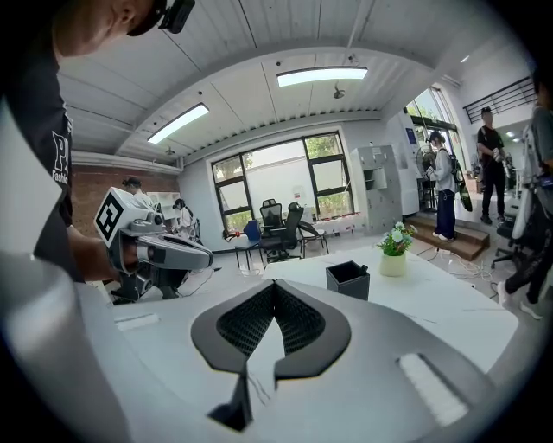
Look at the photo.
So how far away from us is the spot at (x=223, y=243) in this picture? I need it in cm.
340.1 cm
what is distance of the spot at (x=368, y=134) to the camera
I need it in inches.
100.0 in
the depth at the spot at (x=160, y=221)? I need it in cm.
18.6 cm
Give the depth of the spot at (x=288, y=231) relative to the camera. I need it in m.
2.057 m
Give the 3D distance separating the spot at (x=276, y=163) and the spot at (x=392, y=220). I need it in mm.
3054 mm
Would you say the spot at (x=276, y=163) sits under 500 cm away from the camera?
yep
